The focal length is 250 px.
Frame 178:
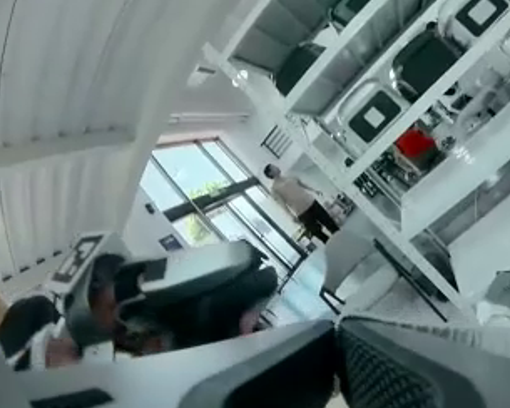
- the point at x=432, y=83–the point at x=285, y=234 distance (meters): 6.55
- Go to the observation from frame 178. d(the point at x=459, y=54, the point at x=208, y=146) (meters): 8.09
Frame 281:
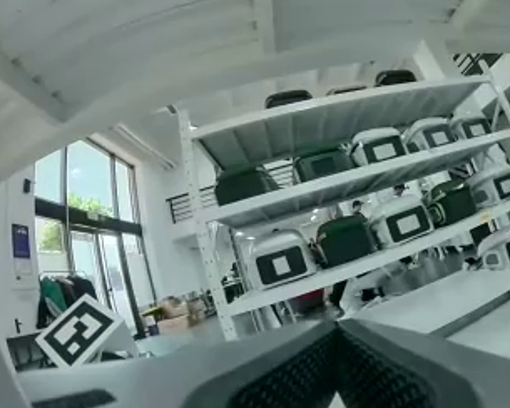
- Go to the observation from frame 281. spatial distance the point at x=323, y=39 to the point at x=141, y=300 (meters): 7.19
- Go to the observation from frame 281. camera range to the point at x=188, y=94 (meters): 2.16
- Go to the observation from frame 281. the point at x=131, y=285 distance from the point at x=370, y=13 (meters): 7.34
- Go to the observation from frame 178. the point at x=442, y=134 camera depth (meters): 3.02
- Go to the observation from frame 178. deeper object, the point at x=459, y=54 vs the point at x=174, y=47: point at x=174, y=47
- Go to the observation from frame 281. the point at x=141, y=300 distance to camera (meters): 6.71
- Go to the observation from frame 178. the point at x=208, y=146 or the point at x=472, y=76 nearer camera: point at x=472, y=76
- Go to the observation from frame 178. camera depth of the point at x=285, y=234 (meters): 7.26
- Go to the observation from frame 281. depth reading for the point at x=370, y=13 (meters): 1.79
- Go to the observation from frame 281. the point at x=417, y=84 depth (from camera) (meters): 1.17
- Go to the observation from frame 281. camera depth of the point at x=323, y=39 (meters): 1.94
